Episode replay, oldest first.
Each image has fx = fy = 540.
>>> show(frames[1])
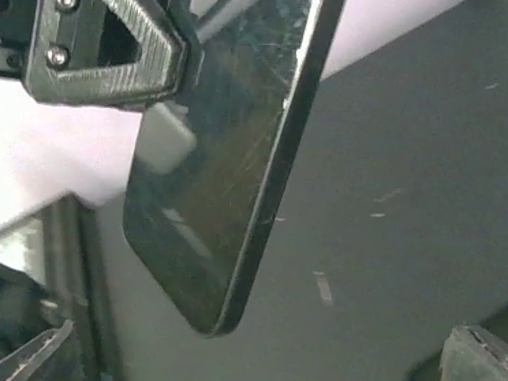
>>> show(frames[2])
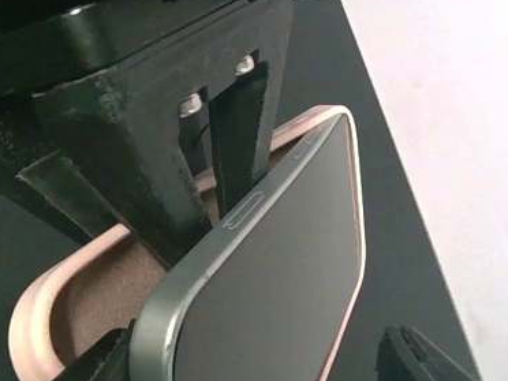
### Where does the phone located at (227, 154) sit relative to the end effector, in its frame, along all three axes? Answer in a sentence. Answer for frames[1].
For the jaws to reach the phone located at (227, 154), they need to travel 1.0 centimeters to the left, 1.2 centimeters up and 5.9 centimeters forward.

